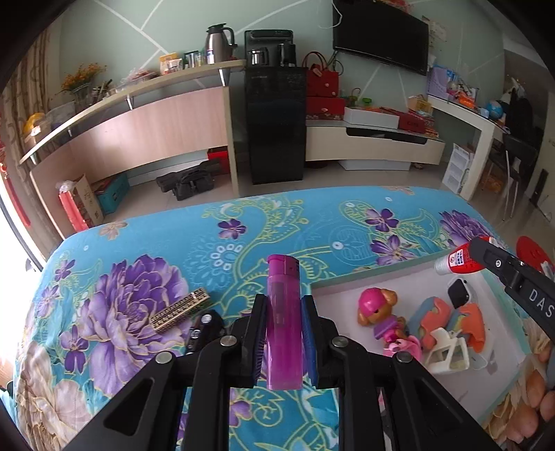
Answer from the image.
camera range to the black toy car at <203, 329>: 0.183 m
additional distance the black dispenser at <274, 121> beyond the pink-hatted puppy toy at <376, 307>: 0.826 m
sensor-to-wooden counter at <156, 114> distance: 0.937 m
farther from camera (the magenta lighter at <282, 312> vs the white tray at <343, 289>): the white tray
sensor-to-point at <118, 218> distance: 1.074 m
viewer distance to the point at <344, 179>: 1.332 m
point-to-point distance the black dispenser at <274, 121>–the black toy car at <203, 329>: 1.122 m
